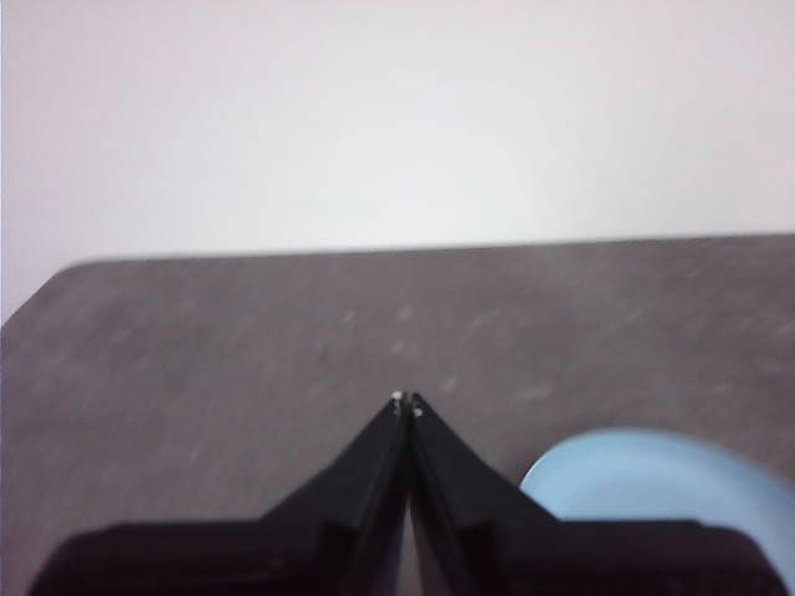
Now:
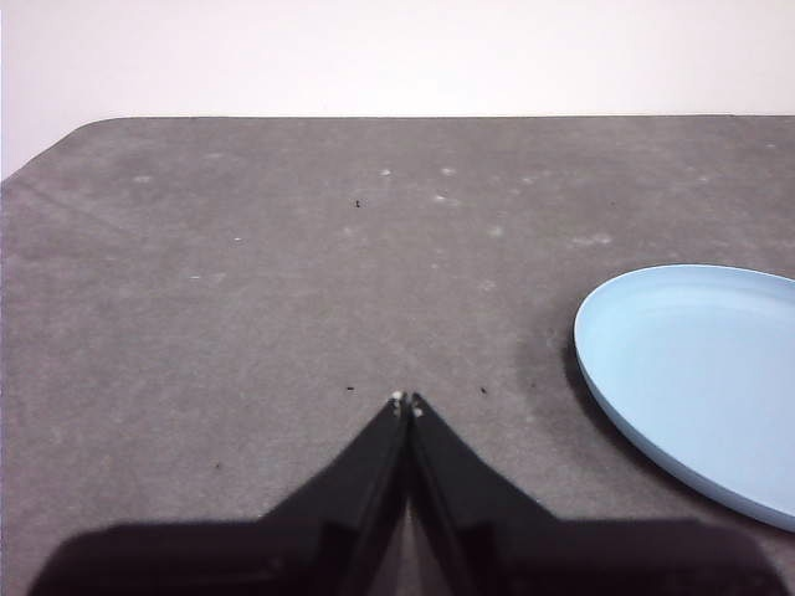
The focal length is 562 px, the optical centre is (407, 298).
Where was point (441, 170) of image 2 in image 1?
[400, 312]
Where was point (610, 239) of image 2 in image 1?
[550, 391]
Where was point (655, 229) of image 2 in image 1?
[589, 377]
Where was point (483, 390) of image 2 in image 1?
hidden
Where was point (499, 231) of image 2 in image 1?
[453, 384]
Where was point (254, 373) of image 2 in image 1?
hidden
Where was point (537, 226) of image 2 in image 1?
[485, 378]
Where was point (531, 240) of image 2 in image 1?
[480, 394]
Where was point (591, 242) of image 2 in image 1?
[533, 395]
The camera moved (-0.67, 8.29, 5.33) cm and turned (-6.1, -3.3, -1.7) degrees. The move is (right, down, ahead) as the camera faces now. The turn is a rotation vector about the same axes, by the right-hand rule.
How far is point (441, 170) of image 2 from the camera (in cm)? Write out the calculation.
In image 1: (400, 312)
Lens distortion: small
Without the rotation = (400, 312) rotated by (6.1, 3.3, 1.7) degrees = (433, 252)
Parallax in y = 252 − 170 = 82 px
Pixels from centre = 252 − 298 = -46 px
Depth = (focal length × move down − pixels from centre × move ahead) / parallax = (562 × 8.29 − (-46) × 5.33) / 82 = (4658.98 − (-245.18)) / 82 = 4904.16 / 82 = 59.8 cm
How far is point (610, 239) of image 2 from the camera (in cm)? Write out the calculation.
In image 1: (550, 391)
Lens distortion: small
Without the rotation = (550, 391) rotated by (6.1, 3.3, 1.7) degrees = (581, 336)
Parallax in y = 336 − 239 = 97 px
Pixels from centre = 336 − 298 = 38 px
Depth = (focal length × move down − pixels from centre × move ahead) / parallax = (562 × 8.29 − 38 × 5.33) / 97 = (4658.98 − 202.54) / 97 = 4456.44 / 97 = 45.9 cm
